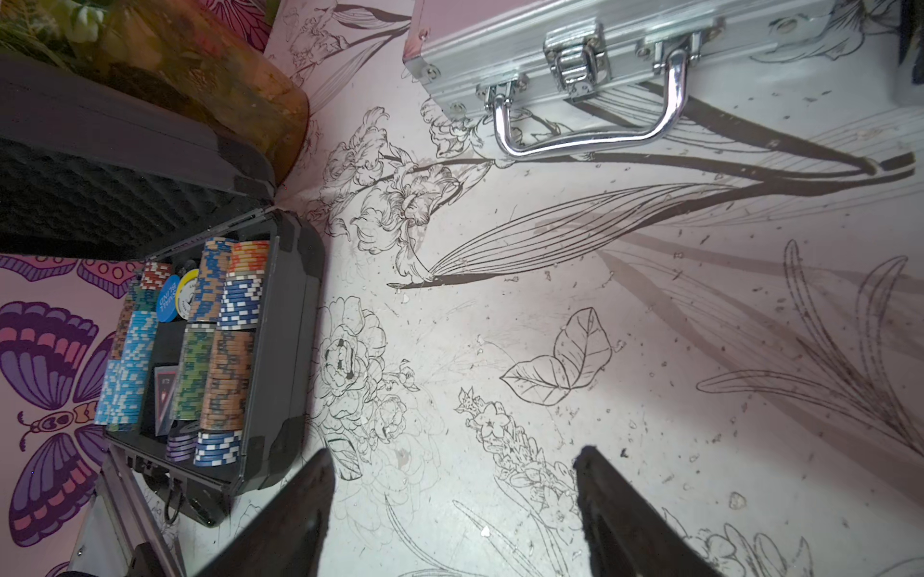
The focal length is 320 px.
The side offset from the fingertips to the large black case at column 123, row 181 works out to 0.268 m left.
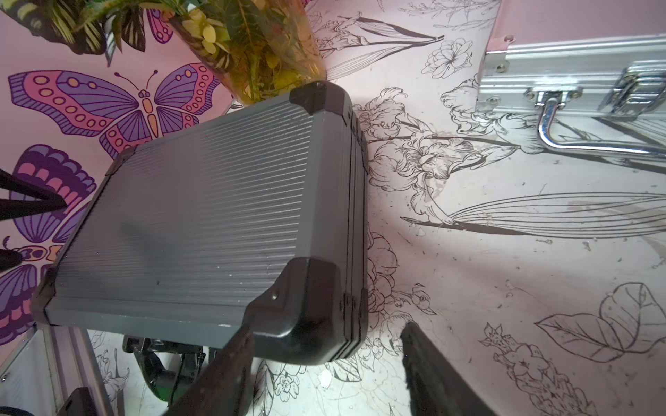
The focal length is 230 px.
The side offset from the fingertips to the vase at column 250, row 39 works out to 0.095 m left.
